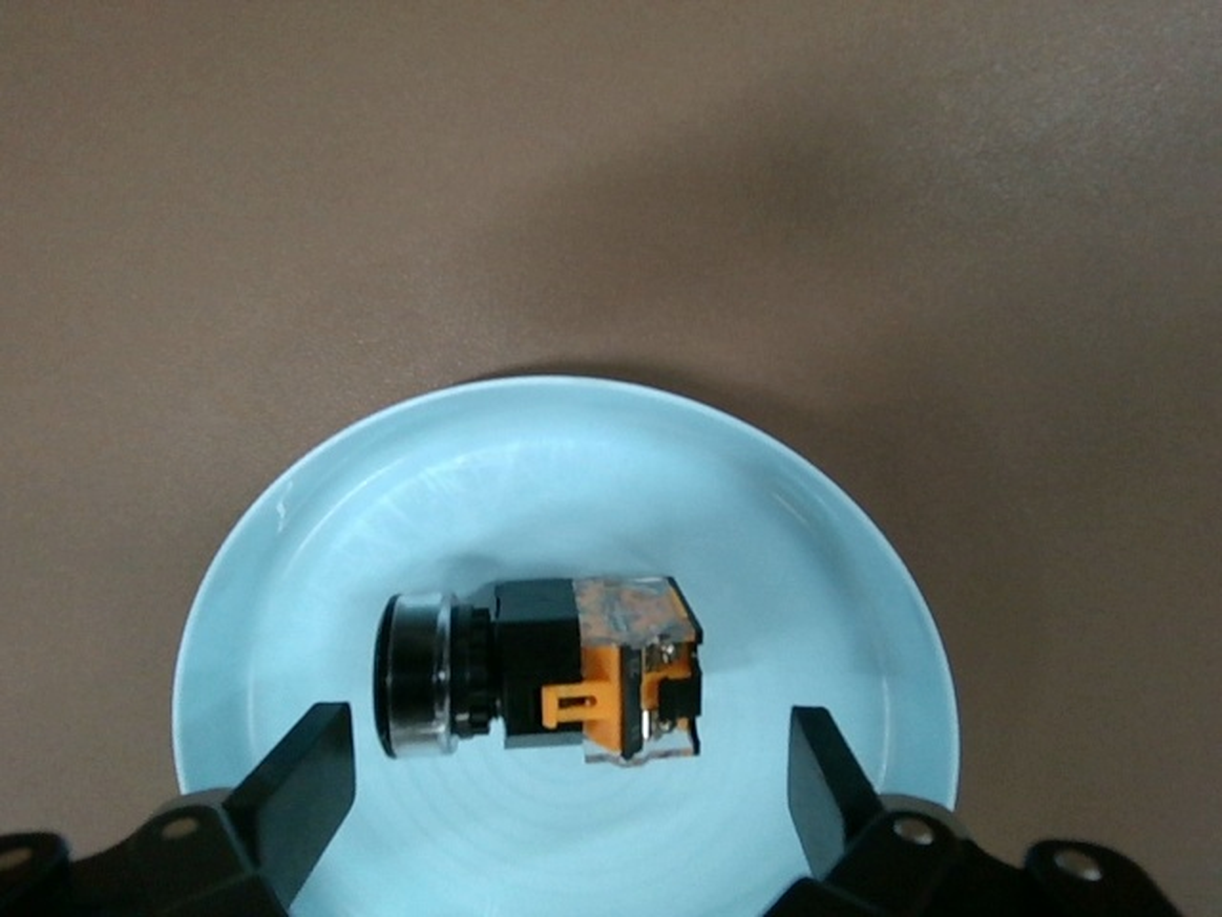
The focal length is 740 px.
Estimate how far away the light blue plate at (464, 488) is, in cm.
16.9
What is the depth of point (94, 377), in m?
0.18
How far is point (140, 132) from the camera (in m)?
0.17
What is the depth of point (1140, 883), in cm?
9.4
